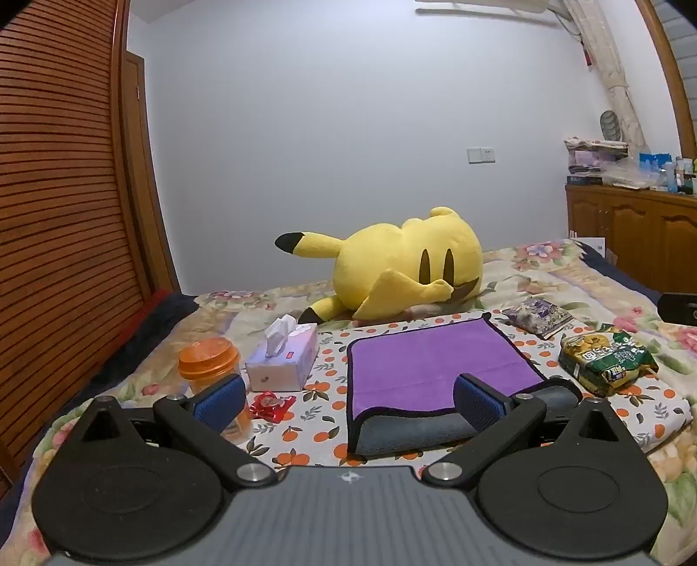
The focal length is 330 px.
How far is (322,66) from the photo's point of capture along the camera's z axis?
154.4 centimetres

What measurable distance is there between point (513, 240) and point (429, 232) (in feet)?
4.432

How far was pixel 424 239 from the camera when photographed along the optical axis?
797 mm

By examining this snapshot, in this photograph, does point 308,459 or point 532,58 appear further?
point 532,58

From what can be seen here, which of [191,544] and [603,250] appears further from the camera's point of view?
[603,250]

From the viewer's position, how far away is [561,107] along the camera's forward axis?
1526 mm

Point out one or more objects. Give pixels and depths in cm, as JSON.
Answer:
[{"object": "towel", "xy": [427, 366], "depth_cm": 52.8}]

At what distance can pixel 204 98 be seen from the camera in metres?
1.593

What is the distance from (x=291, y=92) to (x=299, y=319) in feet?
4.924

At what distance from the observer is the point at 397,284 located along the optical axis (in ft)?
2.322

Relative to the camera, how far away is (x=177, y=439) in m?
0.074

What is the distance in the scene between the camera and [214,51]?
1.480m

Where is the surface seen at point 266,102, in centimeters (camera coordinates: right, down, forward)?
(-50.9, -119.0, 161.7)

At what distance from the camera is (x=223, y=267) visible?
6.408ft

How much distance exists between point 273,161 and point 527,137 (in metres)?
1.581

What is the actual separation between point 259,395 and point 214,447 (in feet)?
1.557

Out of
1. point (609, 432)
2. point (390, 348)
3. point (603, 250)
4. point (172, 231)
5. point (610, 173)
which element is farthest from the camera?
point (172, 231)

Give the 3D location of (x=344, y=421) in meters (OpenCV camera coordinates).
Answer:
(-0.010, 0.166, 0.429)
